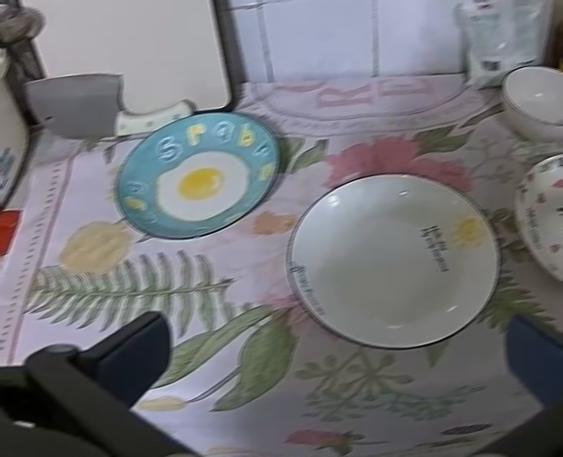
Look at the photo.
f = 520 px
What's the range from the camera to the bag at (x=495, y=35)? 23.6in
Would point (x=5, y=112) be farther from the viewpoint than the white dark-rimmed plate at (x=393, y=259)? yes
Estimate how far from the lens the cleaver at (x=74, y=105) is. 27.1in
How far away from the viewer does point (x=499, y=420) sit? 15.4in
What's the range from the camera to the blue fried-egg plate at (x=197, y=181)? 24.5in
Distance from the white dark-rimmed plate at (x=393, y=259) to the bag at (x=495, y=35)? 13.3in
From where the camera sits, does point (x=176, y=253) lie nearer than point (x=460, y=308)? no
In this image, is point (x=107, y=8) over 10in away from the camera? yes
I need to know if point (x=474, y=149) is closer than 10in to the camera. no
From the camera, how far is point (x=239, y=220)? 22.6in
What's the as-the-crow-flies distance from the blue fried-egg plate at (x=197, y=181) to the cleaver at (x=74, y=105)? 9.3in
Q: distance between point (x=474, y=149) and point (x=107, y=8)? 19.4in
